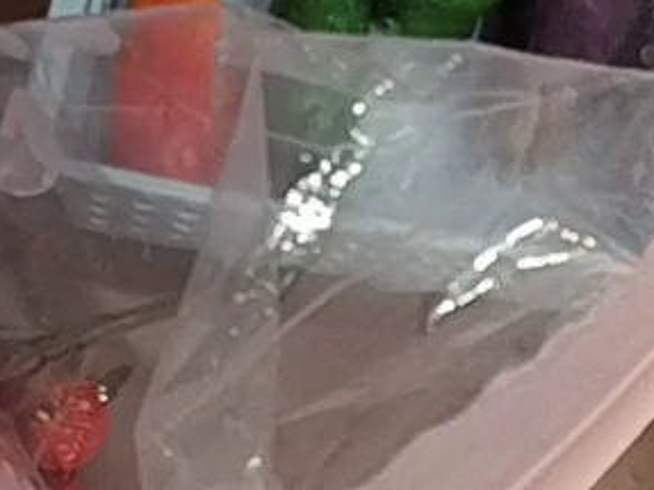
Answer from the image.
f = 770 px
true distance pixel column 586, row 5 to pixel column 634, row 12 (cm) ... 3
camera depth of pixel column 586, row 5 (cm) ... 33
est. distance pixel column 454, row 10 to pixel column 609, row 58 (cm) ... 8
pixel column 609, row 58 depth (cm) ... 33
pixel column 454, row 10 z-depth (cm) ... 33
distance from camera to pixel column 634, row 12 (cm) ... 34
